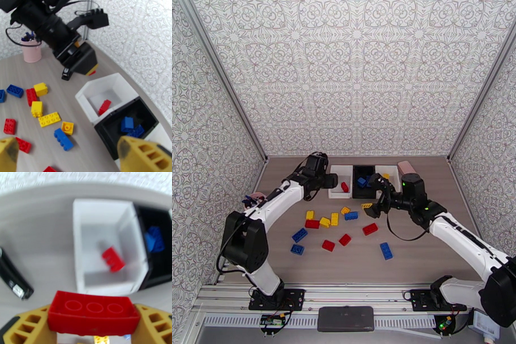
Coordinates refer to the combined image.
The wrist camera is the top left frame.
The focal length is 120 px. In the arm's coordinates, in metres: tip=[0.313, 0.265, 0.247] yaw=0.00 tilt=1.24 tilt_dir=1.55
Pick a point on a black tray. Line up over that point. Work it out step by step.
Black tray: at (106, 131)
Spot straight below the gripper: (65, 167)
Error right in the image ≈ 0.108 m
Error up in the image ≈ 0.089 m
Image right, in the arm's axes = (cos(yaw), sin(yaw)) = (cos(0.00), sin(0.00)) = (1.000, 0.000)
Image up, in the arm's axes = (-sin(yaw), cos(yaw)) = (0.000, 1.000)
Move = error right * image right + error up * image up = 0.108 * (1.000, 0.000) + 0.089 * (0.000, 1.000) = (0.108, 0.089) m
New position = tip + move = (0.313, 0.265) + (0.108, 0.089) = (0.421, 0.354) m
Distance to move = sqrt(0.108^2 + 0.089^2) = 0.140 m
Lined up before moving (within 0.02 m)? 0.140 >= 0.02, so no
